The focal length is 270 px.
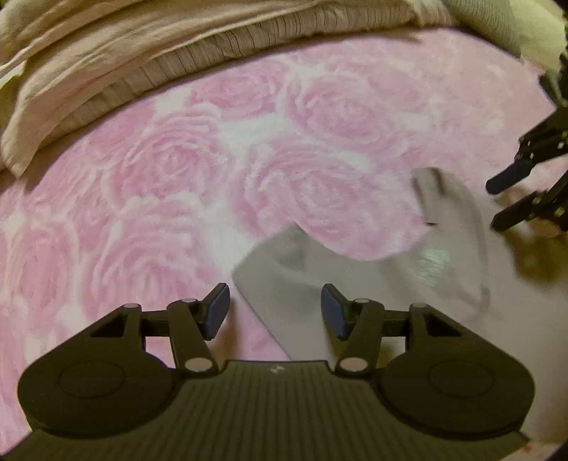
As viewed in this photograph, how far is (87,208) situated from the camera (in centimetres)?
21.7

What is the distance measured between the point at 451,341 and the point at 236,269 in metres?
0.15

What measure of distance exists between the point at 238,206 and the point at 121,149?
167 millimetres

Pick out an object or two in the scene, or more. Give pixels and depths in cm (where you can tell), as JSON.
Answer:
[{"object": "pink rose bedspread", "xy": [177, 170], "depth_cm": 23.1}, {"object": "folded beige duvet", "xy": [124, 60], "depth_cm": 23.3}, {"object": "pale grey garment", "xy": [355, 294]}]

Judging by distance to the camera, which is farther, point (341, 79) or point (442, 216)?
point (341, 79)

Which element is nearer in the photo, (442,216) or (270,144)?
(442,216)

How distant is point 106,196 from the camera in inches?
8.76

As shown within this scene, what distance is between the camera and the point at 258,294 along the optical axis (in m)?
0.17

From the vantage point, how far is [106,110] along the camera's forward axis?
0.906 ft

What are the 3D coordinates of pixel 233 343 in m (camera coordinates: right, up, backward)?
(-0.029, -0.071, -0.161)

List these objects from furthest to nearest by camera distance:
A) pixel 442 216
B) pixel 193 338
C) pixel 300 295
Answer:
pixel 442 216
pixel 300 295
pixel 193 338

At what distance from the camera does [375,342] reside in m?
0.07

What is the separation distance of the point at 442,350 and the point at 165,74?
38.5 centimetres

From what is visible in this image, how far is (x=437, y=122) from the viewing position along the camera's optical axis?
0.855 ft

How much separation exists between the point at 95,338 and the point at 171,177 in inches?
7.42

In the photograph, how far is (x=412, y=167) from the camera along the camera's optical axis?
22.7 centimetres

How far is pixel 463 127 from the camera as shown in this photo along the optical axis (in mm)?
259

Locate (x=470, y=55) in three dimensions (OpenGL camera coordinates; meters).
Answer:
(0.439, 0.406, -0.388)
